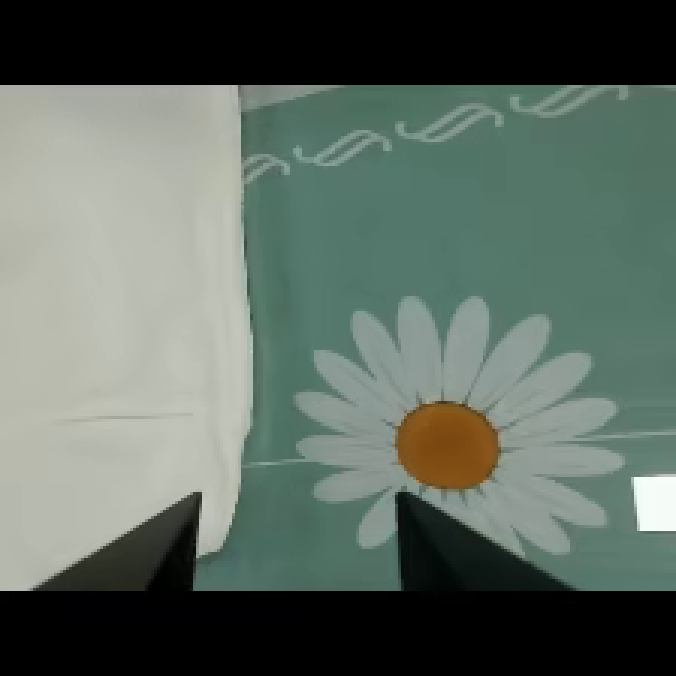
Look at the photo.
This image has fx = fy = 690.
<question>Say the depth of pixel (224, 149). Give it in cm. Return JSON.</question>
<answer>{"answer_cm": 24.9}</answer>
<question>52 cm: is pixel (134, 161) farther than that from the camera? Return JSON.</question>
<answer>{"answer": false}</answer>
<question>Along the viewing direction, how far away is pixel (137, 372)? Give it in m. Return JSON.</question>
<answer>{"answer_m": 0.296}</answer>
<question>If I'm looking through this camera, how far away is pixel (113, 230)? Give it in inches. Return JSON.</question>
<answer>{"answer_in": 10.7}</answer>
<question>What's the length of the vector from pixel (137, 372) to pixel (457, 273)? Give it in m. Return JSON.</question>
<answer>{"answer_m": 0.139}</answer>
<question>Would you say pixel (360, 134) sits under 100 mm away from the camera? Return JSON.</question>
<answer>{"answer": false}</answer>
